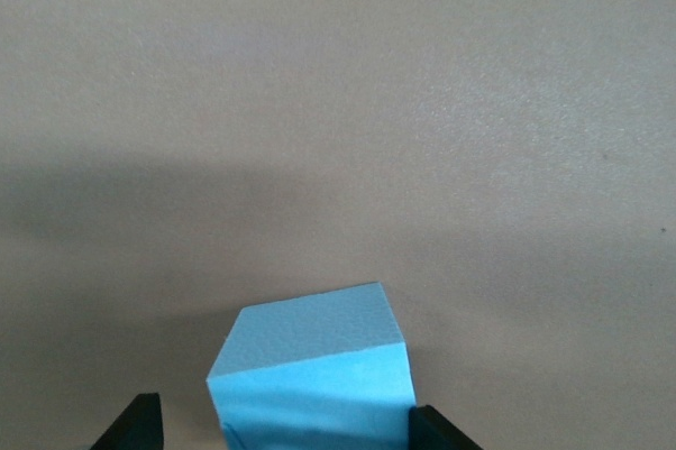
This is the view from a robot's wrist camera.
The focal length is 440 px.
the blue block at pixel [317, 410] less than 50 mm from the end effector fingertips
(Y/N)
Y

